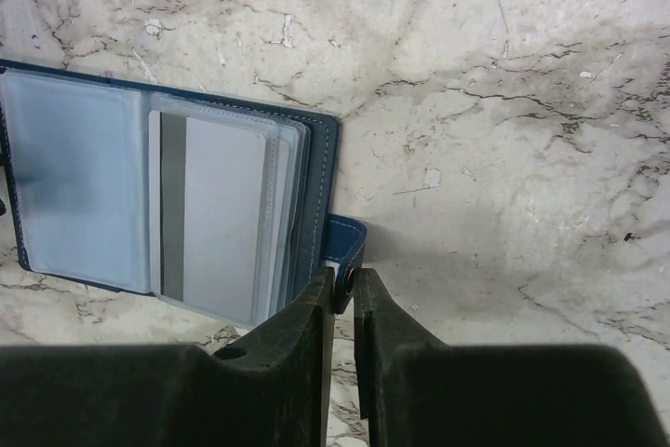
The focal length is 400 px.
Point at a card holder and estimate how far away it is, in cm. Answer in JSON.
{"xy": [168, 179], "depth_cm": 17.3}
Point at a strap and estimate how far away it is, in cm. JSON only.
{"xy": [346, 232], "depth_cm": 17.2}
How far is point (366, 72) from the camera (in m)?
0.153
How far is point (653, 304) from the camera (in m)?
0.158
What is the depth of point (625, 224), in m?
0.151
